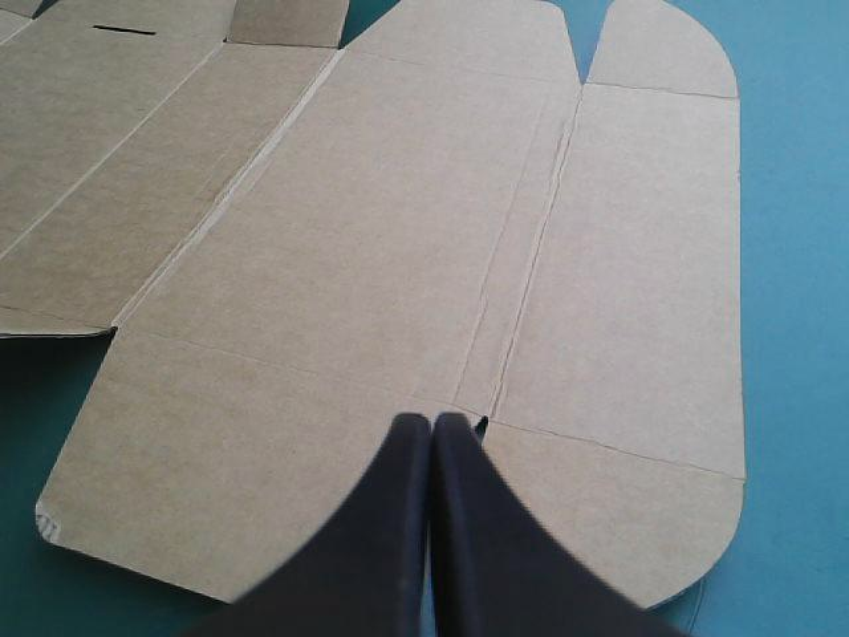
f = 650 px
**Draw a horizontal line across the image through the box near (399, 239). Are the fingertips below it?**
Yes.

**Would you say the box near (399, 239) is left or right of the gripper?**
Left.

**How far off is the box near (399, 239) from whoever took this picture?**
About 353 millimetres.

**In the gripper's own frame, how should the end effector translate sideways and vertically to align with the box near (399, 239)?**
Left by 14 millimetres; down by 27 millimetres.

